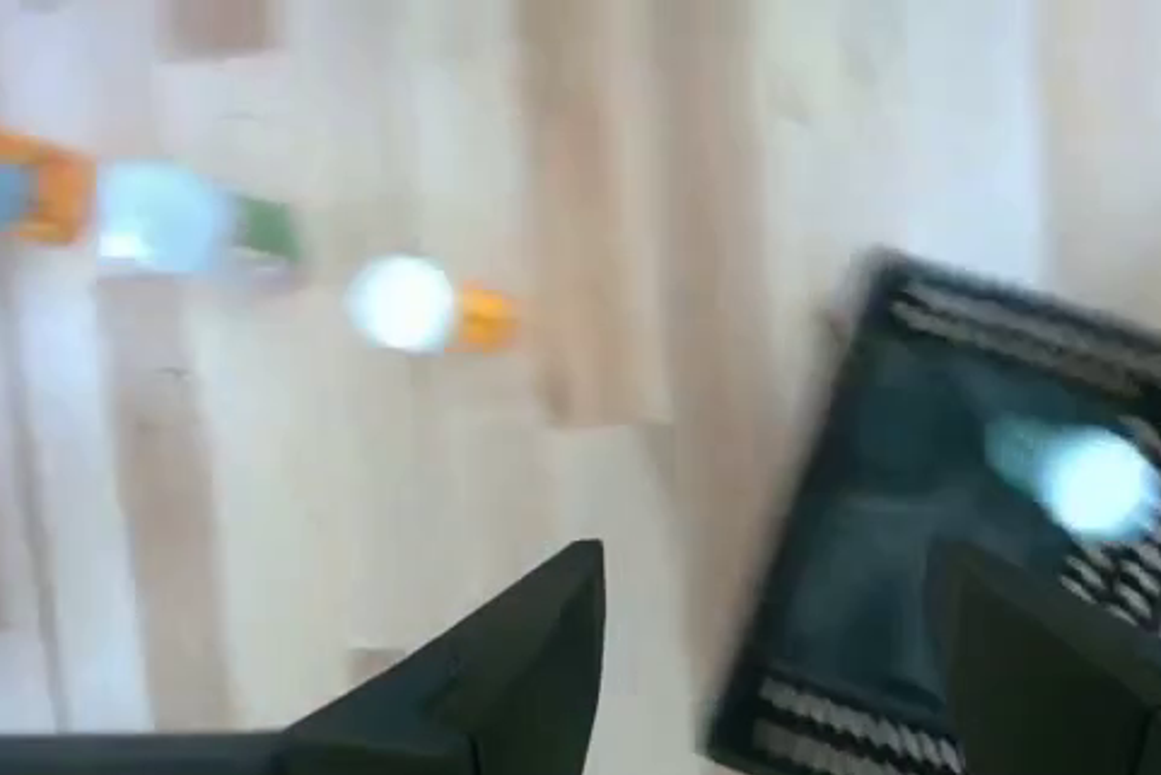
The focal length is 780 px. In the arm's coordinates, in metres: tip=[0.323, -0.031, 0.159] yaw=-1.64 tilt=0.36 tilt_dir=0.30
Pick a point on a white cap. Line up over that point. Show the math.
White cap: at (404, 305)
Where the gripper would land: (777, 498)
Gap right in the picture: about -0.104 m
Gap up in the picture: about 0.054 m
Picture right, in the arm's axes = (cos(yaw), sin(yaw)) = (cos(-1.64), sin(-1.64)) = (-0.069, -0.998)
Picture up, in the arm's axes = (-sin(yaw), cos(yaw)) = (0.998, -0.069)
Move = gap right * picture right + gap up * picture up = -0.104 * (-0.069, -0.998) + 0.054 * (0.998, -0.069) = (0.061, 0.100) m
Target = tip + move = (0.323, -0.031) + (0.061, 0.100) = (0.384, 0.069) m
Length of the move = sqrt(0.061^2 + 0.100^2) = 0.117 m
Lined up already (within 0.02 m)? 0.117 >= 0.02, so no
